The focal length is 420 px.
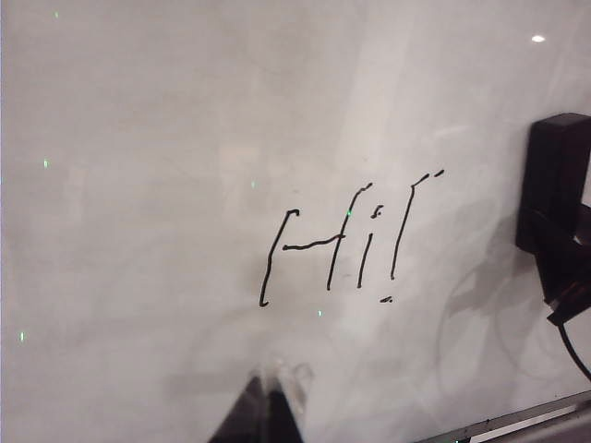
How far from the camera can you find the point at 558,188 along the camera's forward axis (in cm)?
33.4

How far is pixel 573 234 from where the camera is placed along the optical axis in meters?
0.349

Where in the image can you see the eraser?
(557,167)

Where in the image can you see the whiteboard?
[138,185]

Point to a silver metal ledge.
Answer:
(518,425)
